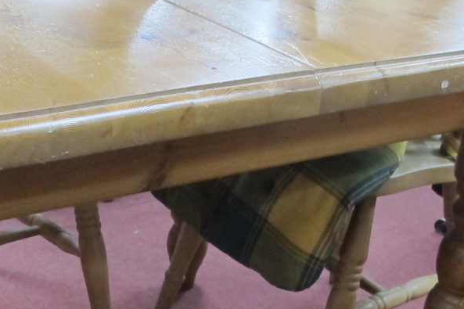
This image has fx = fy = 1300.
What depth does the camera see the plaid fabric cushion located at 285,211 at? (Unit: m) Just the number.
2.049
